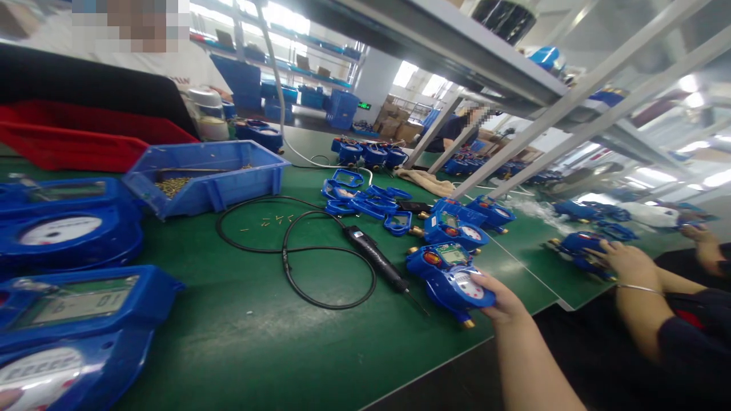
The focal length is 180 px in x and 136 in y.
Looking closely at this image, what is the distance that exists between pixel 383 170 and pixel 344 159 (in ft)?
0.74

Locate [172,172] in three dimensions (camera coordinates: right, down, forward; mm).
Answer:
(-402, -97, 395)

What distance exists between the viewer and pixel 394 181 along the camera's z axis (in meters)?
0.78

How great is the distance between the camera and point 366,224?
0.49 meters

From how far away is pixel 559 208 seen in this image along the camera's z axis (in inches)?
43.80

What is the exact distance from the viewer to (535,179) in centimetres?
146.9

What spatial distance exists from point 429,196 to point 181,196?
74.7cm

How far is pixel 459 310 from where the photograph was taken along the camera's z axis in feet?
1.06

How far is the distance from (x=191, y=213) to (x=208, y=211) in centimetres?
2.9

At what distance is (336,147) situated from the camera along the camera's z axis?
71.7 centimetres

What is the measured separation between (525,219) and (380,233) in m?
0.84

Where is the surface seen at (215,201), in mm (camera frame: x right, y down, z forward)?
(-285, -11, 363)

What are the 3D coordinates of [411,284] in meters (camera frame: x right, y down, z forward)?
(0.111, 0.213, 0.367)

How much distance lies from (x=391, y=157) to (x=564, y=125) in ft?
1.80

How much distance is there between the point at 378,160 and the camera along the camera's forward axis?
0.76 metres

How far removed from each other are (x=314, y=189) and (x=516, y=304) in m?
0.59

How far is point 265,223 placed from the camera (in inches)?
15.78

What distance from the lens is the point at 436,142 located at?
1.71 metres
